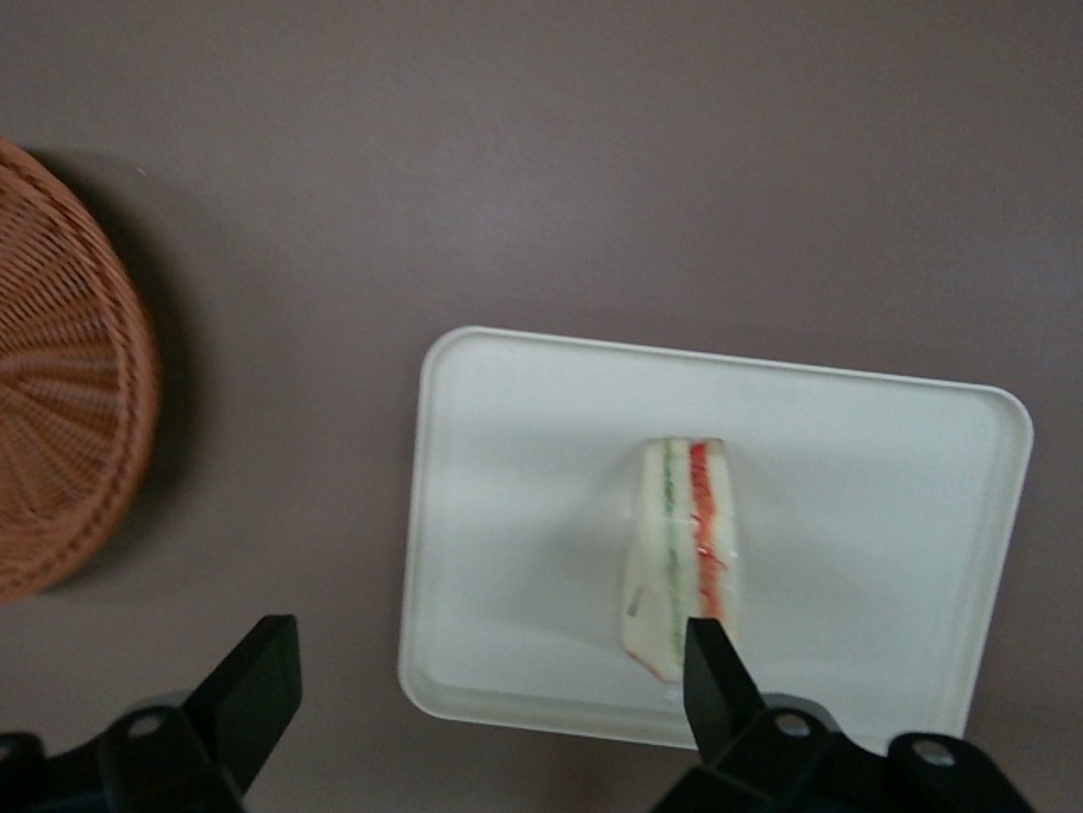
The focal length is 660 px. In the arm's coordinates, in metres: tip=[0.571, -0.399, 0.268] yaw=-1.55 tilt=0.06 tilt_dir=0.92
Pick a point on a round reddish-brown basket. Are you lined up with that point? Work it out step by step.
Round reddish-brown basket: pixel (76, 346)
Spot straight below the gripper: (542, 444)
Gap right in the image ≈ -0.290 m
Gap up in the image ≈ 0.065 m
Image right, in the arm's axes = (cos(yaw), sin(yaw)) = (cos(-1.55), sin(-1.55)) = (0.021, -1.000)
Image up, in the arm's axes = (-sin(yaw), cos(yaw)) = (1.000, 0.021)
Move = gap right · image right + gap up · image up = -0.290 · (0.021, -1.000) + 0.065 · (1.000, 0.021) = (0.059, 0.291) m
Goal = tip + move = (0.571, -0.399) + (0.059, 0.291) = (0.630, -0.108) m
Length of the move = √(0.059² + 0.291²) = 0.297 m
Lined up (within 0.02 m)? 0.297 ≥ 0.02, so no
